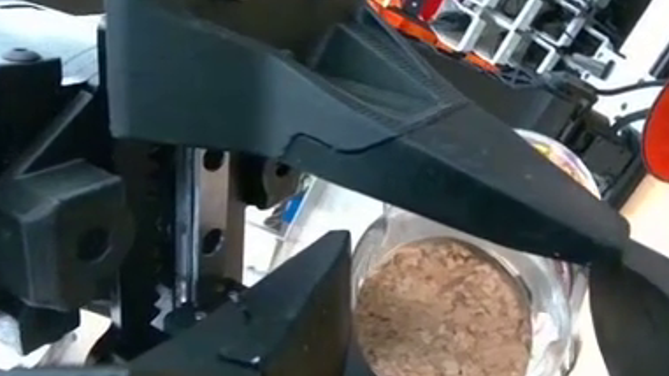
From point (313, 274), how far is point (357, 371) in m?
0.035

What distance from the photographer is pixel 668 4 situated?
57.2 cm

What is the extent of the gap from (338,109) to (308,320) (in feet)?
0.102

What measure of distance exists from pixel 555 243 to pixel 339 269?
3.3cm

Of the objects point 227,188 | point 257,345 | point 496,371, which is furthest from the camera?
point 227,188

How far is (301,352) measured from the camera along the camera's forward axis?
72 mm

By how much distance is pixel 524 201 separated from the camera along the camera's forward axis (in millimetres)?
79

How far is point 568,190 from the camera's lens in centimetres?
8.5

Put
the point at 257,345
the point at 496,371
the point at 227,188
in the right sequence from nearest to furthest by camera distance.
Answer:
the point at 257,345
the point at 496,371
the point at 227,188

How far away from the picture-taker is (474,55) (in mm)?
2164

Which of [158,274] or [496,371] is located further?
[158,274]

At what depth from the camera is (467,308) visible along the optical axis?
0.286ft

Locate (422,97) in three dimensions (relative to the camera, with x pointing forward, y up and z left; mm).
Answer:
(101, 16, -16)

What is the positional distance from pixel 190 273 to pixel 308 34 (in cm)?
5.9

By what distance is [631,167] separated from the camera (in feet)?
1.698

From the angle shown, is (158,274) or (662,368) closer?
(662,368)

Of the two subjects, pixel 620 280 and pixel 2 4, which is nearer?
pixel 620 280

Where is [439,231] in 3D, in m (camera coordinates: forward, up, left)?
(0.090, -0.007, -0.017)

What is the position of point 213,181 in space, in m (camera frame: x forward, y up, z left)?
(0.125, 0.001, 0.025)

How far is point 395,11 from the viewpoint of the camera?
2.194 metres

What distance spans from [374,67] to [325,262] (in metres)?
0.041

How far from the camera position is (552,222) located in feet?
0.255

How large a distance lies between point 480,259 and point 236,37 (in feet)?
0.163
